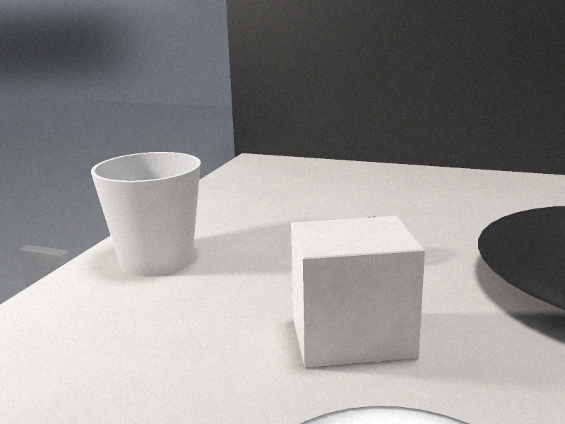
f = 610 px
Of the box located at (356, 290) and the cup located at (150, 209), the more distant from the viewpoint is the cup.
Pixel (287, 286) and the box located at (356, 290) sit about 13.0 cm from each other.
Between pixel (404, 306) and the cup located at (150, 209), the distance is 22.2 cm.
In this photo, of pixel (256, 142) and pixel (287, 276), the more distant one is pixel (256, 142).
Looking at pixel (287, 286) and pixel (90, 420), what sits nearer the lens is pixel (90, 420).
